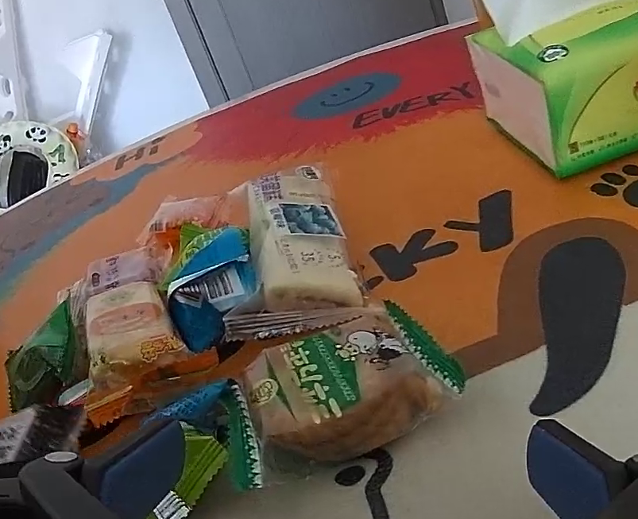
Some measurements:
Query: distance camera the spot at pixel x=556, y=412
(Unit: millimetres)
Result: Around 175 millimetres.
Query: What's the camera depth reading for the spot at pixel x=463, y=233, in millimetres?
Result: That's 272 millimetres.
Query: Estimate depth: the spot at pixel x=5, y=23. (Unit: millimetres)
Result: It's roughly 1639 millimetres from the lens.
